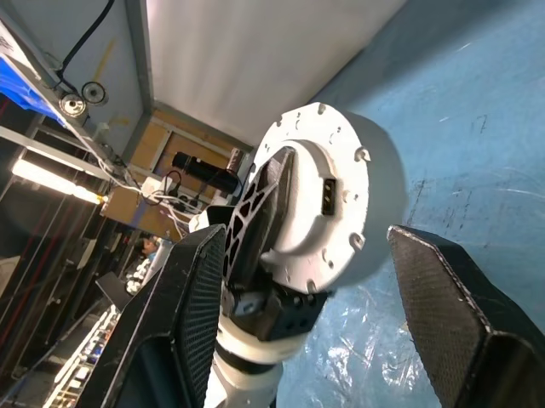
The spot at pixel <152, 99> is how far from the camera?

40.1 in.

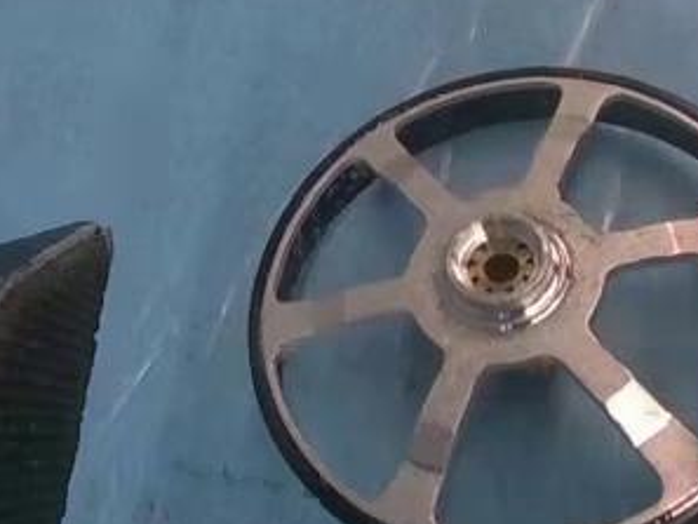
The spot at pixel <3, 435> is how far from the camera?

2.9 in.

